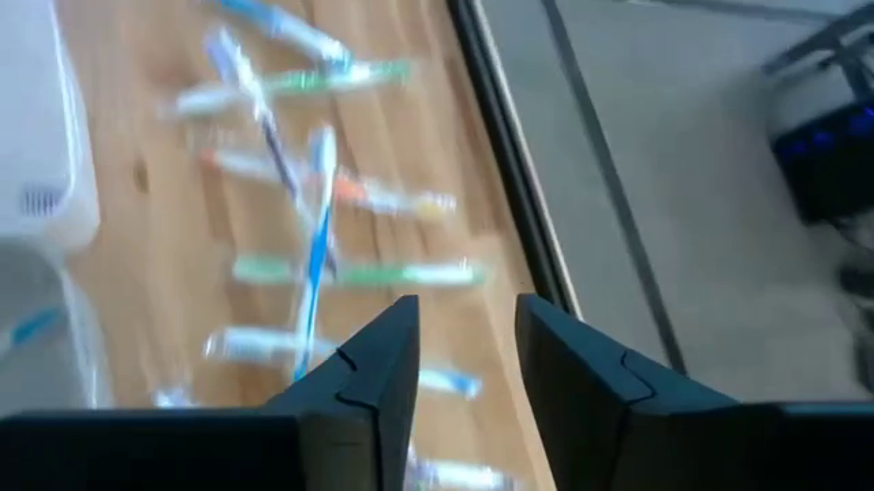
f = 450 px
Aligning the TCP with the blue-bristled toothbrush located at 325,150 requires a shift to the left.
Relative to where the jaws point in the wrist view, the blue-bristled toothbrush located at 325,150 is 0.007 meters up.
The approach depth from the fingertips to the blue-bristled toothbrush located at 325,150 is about 0.218 meters.
